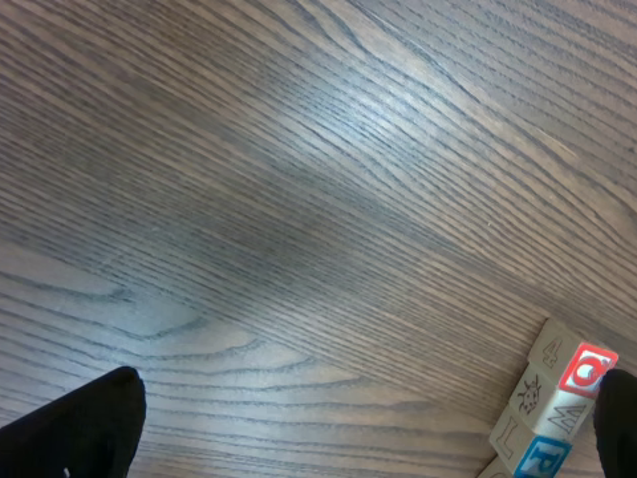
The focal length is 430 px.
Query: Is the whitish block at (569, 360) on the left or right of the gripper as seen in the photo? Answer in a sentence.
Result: Relative to my fingers, the whitish block at (569, 360) is on my right.
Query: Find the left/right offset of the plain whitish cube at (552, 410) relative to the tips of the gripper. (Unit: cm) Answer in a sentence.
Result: To line the gripper up with the plain whitish cube at (552, 410), it needs to move 10.7 centimeters to the right.
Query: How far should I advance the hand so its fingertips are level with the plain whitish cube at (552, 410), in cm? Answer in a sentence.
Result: Along the tool axis, the plain whitish cube at (552, 410) sits beyond the tool tip by 10.5 centimeters.
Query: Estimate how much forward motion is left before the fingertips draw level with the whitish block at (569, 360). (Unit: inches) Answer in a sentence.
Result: The along-axis distance from the fingertips to the whitish block at (569, 360) works out to 4.4 inches.
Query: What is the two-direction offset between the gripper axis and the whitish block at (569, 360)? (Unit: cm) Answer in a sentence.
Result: Aligning the claw with the whitish block at (569, 360) in the gripper frame takes 11.4 centimeters to the right and 9.1 centimeters down.
